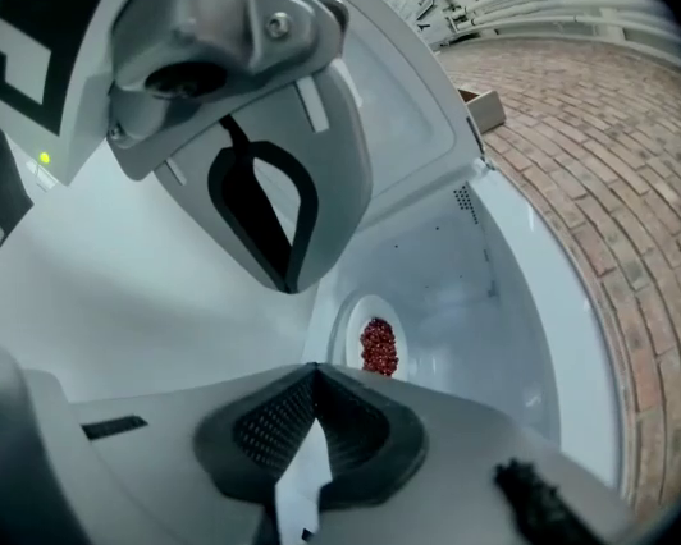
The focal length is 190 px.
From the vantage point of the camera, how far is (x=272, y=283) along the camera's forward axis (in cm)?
11.8

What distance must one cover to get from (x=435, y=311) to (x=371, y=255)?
19.7 cm

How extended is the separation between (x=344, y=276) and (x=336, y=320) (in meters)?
0.058

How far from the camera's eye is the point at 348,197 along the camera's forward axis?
83 mm

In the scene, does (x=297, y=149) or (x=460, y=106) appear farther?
(x=460, y=106)

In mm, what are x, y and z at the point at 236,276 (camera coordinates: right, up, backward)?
(-107, -5, -181)

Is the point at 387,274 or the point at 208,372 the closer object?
the point at 208,372

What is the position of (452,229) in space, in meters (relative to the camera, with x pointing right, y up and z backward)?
(0.135, 0.050, -0.216)

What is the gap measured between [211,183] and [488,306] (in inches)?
16.07

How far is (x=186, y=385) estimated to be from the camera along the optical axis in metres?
0.114

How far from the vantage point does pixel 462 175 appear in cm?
16.3

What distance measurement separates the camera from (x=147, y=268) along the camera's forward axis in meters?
0.119

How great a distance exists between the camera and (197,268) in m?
0.154

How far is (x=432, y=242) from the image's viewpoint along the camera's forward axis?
0.242m

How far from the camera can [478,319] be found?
0.308m

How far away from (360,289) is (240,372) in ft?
0.529

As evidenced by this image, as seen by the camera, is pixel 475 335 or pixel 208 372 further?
pixel 475 335

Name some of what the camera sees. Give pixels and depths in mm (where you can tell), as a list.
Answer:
- plate [353,324]: 210 mm
- food [378,347]
